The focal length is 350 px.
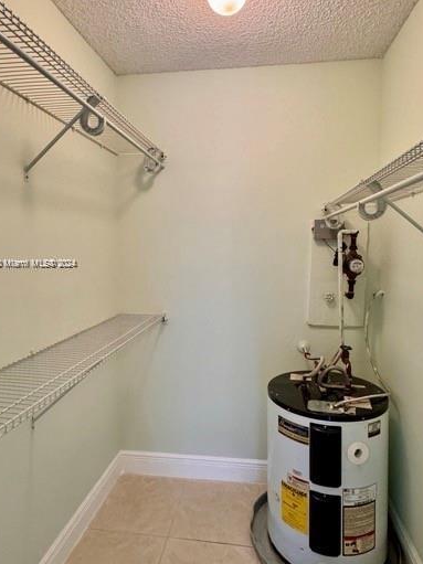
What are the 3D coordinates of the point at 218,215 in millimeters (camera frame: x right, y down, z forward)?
(39, -391, 2023)

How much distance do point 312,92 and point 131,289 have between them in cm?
155

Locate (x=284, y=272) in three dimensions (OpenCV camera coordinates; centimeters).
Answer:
(42, -6, 201)

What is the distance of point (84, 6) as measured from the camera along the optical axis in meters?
1.44

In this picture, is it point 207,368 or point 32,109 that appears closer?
point 32,109

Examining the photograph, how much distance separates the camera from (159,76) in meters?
1.99

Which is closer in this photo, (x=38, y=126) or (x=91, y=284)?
(x=38, y=126)

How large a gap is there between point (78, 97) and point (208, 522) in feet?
6.58

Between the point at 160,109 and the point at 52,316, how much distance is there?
1325mm

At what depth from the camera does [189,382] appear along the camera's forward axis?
2142 mm

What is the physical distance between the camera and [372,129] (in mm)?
1871

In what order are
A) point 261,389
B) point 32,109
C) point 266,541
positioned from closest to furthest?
point 32,109, point 266,541, point 261,389

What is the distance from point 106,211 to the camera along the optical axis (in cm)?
199

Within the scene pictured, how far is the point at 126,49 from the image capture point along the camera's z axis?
1.76 m

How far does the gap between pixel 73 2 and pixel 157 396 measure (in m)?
2.05

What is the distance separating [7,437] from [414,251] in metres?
1.73

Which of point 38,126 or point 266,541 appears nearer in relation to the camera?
point 38,126

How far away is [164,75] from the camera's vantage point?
78.2 inches

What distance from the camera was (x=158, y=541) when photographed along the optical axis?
173cm

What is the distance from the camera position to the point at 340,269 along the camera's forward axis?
177 centimetres

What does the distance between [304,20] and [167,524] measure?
251cm

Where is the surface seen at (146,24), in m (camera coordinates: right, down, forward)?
(-0.30, -1.20, 1.56)

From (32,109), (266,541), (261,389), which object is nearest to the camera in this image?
(32,109)
